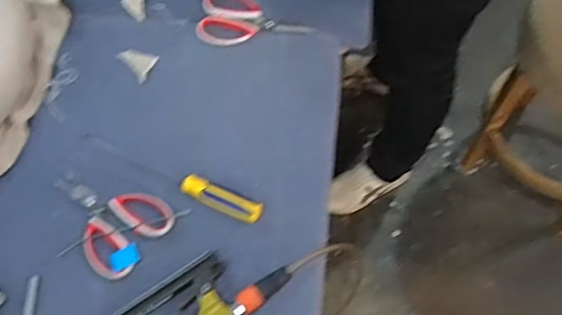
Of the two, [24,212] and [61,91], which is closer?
[24,212]

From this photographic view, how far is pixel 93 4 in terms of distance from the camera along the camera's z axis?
949 millimetres

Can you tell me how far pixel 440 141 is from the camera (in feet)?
5.662

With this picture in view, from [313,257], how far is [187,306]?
17.1cm

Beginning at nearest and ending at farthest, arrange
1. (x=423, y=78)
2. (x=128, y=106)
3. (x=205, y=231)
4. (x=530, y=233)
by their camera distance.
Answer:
(x=205, y=231), (x=128, y=106), (x=423, y=78), (x=530, y=233)

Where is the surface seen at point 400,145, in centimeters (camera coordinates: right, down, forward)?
(30.0, -3.1, 146.0)

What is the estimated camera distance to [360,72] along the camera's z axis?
1771 mm

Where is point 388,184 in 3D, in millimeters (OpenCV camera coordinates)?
(297, 75, 1603)

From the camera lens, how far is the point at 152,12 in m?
0.960

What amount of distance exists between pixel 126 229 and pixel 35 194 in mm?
146

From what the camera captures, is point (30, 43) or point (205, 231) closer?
point (205, 231)

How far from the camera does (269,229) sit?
752 mm

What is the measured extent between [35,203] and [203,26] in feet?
1.288

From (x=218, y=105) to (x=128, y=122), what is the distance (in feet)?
0.451

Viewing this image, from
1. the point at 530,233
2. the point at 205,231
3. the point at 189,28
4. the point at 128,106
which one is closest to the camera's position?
the point at 205,231

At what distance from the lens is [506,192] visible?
1.692 metres

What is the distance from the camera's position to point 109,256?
2.412 ft

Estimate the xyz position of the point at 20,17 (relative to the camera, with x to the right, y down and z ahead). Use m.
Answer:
(-0.414, -0.223, 0.875)

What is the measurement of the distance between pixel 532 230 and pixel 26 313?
129.9cm

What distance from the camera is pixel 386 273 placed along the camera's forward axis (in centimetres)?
150.9

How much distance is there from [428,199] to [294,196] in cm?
89.7

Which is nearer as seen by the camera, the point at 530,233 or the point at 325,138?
the point at 325,138

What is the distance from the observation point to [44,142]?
32.30 inches
